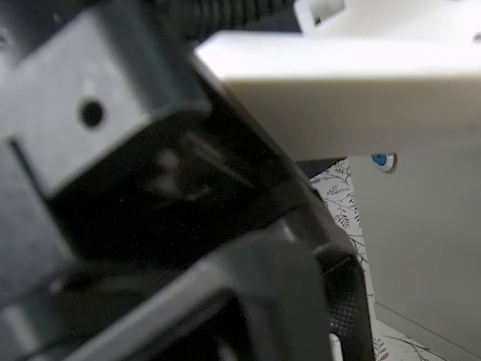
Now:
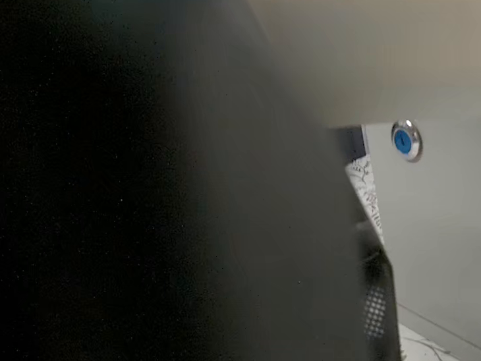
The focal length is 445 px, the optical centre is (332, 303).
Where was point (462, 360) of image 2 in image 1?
[440, 355]
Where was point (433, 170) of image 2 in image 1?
[407, 180]
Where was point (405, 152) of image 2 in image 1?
[381, 165]
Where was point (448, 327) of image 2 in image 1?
[425, 325]
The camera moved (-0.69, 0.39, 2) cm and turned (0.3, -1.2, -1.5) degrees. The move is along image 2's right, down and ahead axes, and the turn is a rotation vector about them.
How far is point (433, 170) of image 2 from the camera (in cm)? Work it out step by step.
Same point in image 1: (407, 180)
Lens distortion: small, but non-square pixels can throw off triangulation
Depth by eye ~ 29.7 cm
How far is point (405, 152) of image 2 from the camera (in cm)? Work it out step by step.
Same point in image 1: (381, 165)
Lens distortion: small, but non-square pixels can throw off triangulation
Depth by eye ~ 30.9 cm
